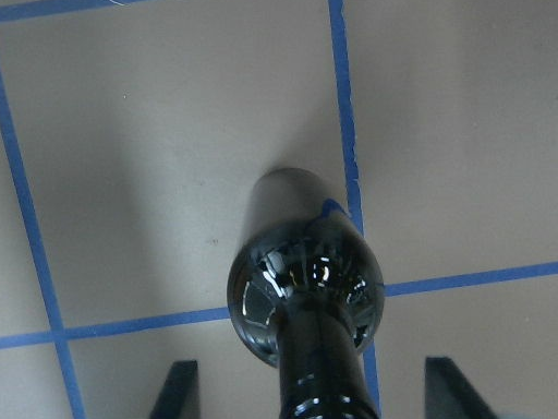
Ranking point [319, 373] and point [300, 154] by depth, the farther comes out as point [300, 154].
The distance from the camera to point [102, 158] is thirty-six centimetres.
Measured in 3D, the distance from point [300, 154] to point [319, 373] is twenty-three centimetres.
